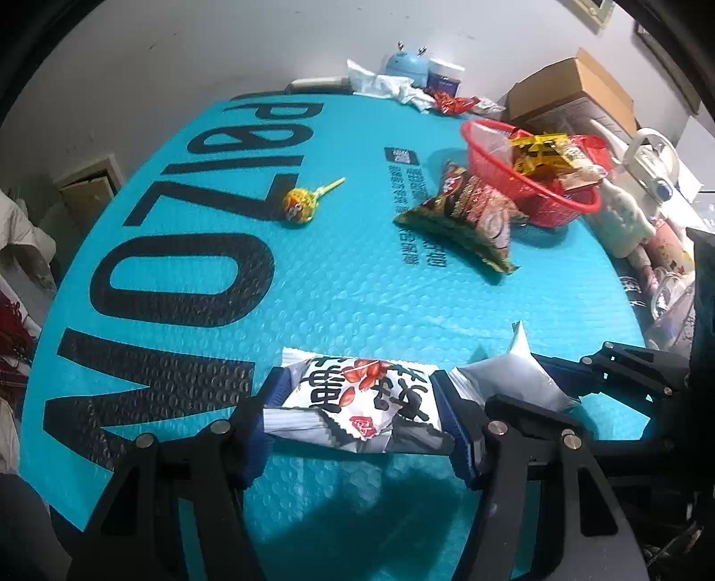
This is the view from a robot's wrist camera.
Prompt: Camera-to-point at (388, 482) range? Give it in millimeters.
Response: Around 117 millimeters.

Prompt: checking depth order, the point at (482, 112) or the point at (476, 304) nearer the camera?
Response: The point at (476, 304) is closest.

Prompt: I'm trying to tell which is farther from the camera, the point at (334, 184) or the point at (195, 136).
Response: The farther one is the point at (195, 136).

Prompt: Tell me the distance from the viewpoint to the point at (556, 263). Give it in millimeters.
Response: 215 millimeters from the camera.

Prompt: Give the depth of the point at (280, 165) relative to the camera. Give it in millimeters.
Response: It's about 247 millimeters away.

